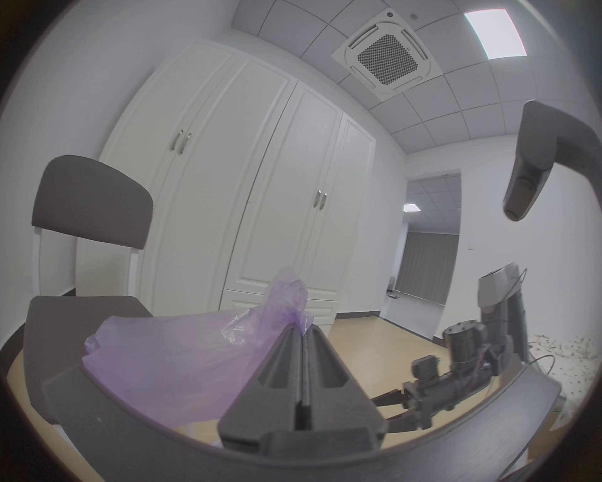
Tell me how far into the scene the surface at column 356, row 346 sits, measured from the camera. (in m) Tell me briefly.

Estimated at 1.30 metres.

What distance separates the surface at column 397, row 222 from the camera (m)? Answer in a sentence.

That's 2.39 metres.

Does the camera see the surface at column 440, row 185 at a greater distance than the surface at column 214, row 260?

Yes.

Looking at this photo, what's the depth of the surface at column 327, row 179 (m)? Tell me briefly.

Close to 0.97 metres.

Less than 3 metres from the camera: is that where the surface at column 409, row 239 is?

No.

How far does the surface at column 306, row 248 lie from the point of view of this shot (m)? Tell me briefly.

0.94 metres, roughly.

